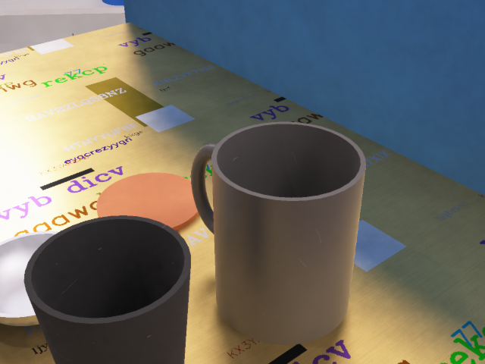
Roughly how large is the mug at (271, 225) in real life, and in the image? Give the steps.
Physical size: about 13.6 cm
Opposite edges: (257, 339), (284, 122)
Size in pixels = sqrt((284 - 257)^2 + (339 - 122)^2) = 219 px
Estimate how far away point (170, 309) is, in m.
0.26
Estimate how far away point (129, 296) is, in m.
0.33
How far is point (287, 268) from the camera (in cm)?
34.9
